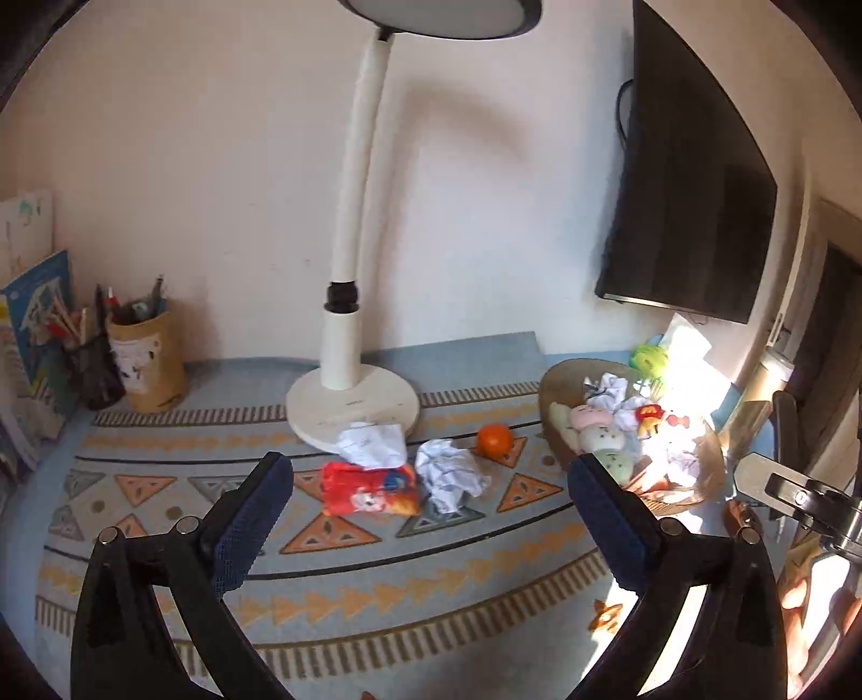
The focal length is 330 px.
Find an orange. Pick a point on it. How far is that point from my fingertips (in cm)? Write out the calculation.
Where the fingertips would meet: at (426, 445), depth ~ 13.1 cm
Orange: at (494, 440), depth ~ 34.4 cm
Ahead = object depth - fingertip depth = 34.4 - 13.1 = 21.3 cm
Right of the fingertips ~ 7.3 cm
Down from the fingertips ~ 5.3 cm
Straight-line distance = sqrt(ahead**2 + right**2 + down**2) = sqrt(21.3**2 + 7.3**2 + 5.3**2) = 23.1 cm
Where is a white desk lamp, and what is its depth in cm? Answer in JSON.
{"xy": [350, 407], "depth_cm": 36.9}
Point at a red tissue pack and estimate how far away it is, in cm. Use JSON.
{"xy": [369, 490], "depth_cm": 26.7}
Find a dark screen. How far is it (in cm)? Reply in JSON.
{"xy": [689, 205], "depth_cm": 40.3}
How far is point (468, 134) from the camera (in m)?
0.356
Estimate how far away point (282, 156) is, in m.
0.302
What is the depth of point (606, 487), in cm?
8.2
